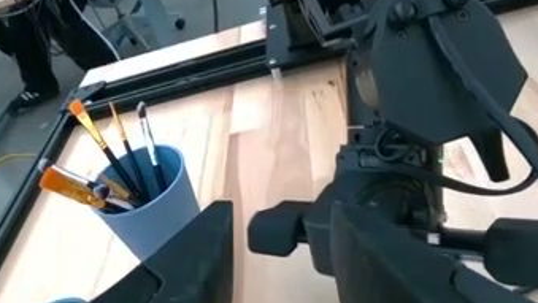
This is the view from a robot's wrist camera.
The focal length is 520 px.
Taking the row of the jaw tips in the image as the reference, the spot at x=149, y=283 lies below it.
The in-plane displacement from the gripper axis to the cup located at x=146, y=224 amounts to 78 mm left and 133 mm down.
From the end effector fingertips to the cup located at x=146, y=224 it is 284 mm.
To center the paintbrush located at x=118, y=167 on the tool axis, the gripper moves 107 mm left and 107 mm down.
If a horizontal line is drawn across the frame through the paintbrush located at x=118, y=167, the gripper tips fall below it.
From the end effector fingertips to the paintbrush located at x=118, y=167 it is 323 mm.
